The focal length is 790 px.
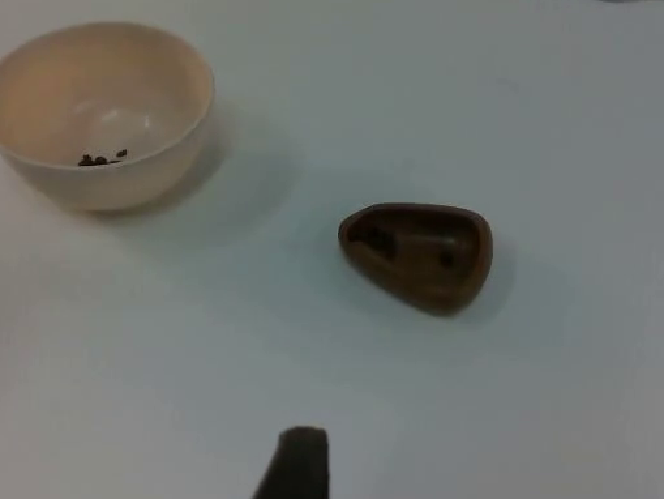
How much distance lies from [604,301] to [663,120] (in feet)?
0.627

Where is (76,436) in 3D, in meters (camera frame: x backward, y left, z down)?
(-0.411, 0.133, 0.098)

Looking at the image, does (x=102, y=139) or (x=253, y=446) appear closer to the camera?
(x=253, y=446)

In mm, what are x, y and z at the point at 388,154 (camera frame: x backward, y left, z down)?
(-568, -40, -67)

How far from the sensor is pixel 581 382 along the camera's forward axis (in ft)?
1.467

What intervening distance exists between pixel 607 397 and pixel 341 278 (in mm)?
165

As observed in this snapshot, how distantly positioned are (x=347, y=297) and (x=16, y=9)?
40.3cm

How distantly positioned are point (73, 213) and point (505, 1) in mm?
419

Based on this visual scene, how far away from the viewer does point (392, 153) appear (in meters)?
0.569

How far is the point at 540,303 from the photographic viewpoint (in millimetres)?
484

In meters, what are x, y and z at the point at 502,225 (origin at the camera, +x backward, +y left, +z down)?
(-0.526, -0.112, -0.016)

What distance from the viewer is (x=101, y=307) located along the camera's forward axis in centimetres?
46.7

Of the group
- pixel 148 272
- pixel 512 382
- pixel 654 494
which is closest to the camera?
pixel 654 494

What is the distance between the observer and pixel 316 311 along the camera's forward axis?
18.58 inches

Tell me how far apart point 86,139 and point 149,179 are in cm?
11.0

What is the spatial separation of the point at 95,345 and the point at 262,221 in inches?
5.32

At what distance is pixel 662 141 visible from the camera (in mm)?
589

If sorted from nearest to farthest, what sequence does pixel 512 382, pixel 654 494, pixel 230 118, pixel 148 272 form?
pixel 654 494 → pixel 512 382 → pixel 148 272 → pixel 230 118

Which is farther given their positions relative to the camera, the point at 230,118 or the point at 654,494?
the point at 230,118

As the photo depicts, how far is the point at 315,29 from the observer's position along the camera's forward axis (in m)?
0.668

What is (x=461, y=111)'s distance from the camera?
0.604m

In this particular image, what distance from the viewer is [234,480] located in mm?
399

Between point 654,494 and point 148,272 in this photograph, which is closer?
point 654,494
